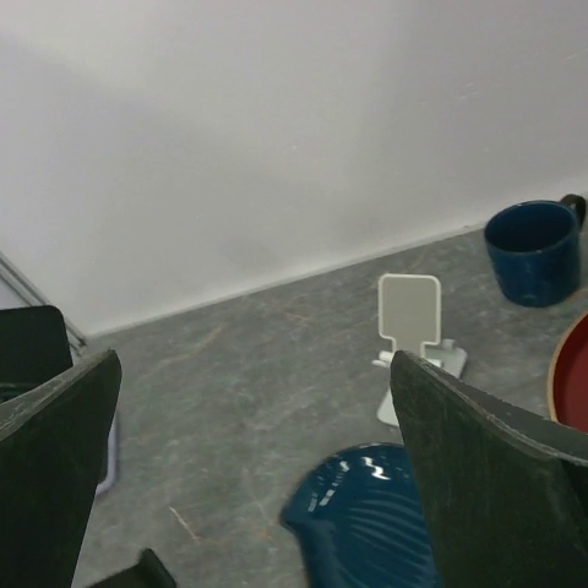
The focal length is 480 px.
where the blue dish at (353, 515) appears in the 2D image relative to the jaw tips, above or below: below
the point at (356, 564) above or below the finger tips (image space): below
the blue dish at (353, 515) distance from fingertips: 0.355 meters
